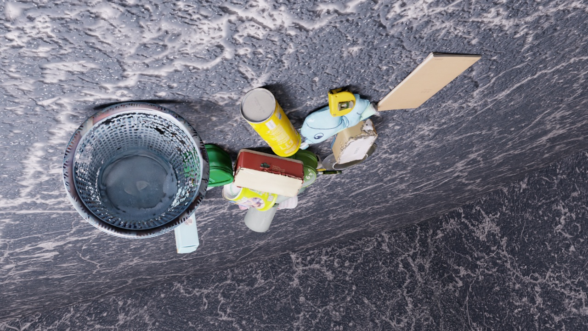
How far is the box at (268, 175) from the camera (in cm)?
104.5
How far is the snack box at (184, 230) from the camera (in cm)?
112.1
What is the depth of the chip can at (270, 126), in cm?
86.1
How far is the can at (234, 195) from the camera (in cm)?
128.3
